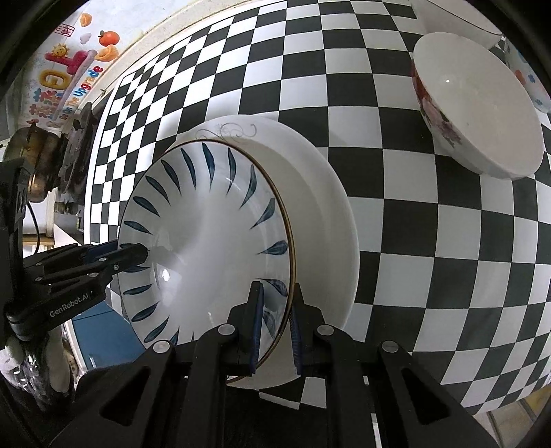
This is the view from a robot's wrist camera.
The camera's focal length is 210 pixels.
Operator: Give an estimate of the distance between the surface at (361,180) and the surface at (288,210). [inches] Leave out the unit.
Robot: 2.8
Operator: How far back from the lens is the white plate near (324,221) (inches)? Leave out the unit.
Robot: 4.5
